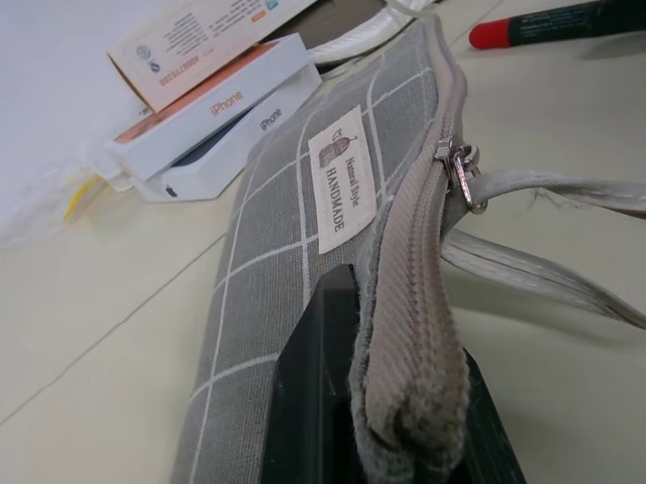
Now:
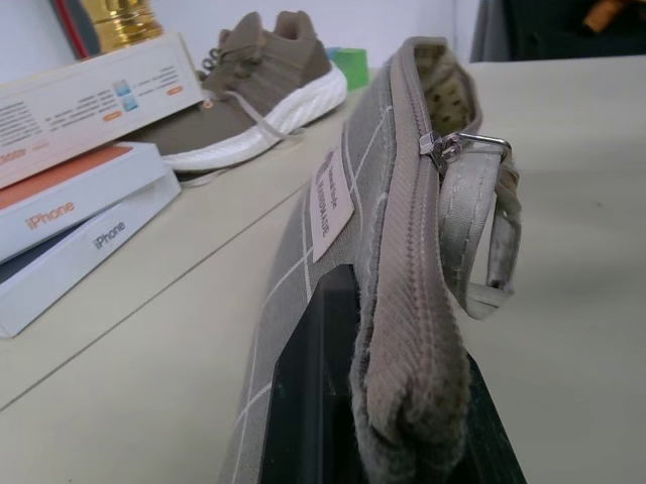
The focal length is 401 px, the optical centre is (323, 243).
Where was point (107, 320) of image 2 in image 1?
hidden
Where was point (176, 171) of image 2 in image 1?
[316, 65]
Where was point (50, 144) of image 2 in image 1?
[215, 49]
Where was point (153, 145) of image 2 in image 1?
[297, 34]
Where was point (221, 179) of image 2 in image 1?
[357, 67]
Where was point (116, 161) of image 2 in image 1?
[269, 53]
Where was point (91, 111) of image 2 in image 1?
[241, 14]
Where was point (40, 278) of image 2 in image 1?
[227, 153]
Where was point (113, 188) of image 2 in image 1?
[269, 77]
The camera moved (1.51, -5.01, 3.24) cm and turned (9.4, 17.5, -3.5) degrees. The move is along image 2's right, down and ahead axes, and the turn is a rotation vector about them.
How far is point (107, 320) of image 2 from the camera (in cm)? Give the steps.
Same point in image 1: hidden, so can't triangulate
Depth ~ 22.6 cm
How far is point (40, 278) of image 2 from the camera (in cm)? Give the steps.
Same point in image 1: (227, 153)
Lens distortion: small
Without the rotation = (227, 153) rotated by (-9.4, -17.5, 3.5) degrees = (92, 203)
Disparity in y = 203 - 278 = -75 px
Pixels from centre = 203 - 243 = -40 px
Depth = (focal length * move down - pixels from centre * move ahead) / disparity = (401 * (-5.01) - (-40) * 3.24) / (-75) = (-2009.01 - (-129.6)) / (-75) = -1879.41 / (-75) = 25.1 cm
